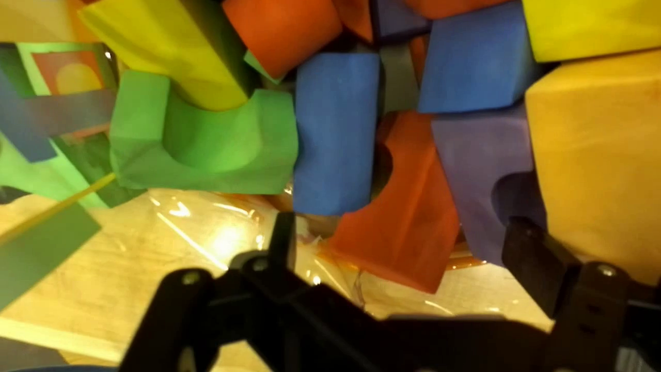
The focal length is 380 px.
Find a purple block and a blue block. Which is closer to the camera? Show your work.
Purple block: at (479, 150), depth ≈ 14.0 cm
Blue block: at (335, 134), depth ≈ 16.1 cm
Compare the depths: 14.0 < 16.1
Answer: purple block
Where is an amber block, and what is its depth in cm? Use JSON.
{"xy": [594, 166], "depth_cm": 11.6}
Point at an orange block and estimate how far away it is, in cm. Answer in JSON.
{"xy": [413, 221], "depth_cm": 15.9}
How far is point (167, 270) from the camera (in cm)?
25.9
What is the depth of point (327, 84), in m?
0.16
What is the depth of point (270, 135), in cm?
16.2
